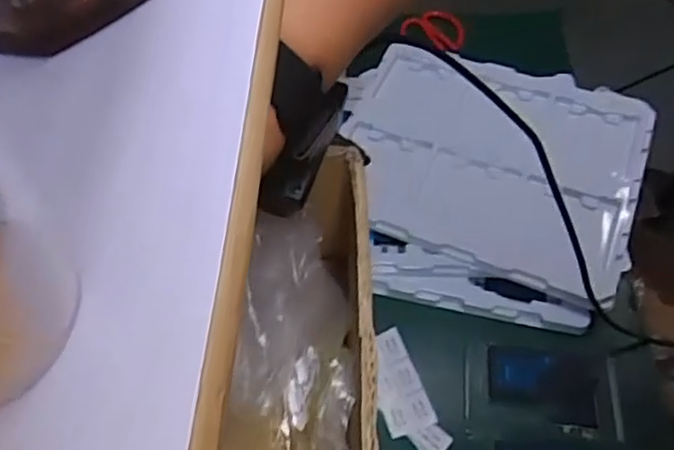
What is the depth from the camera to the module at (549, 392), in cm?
60.4
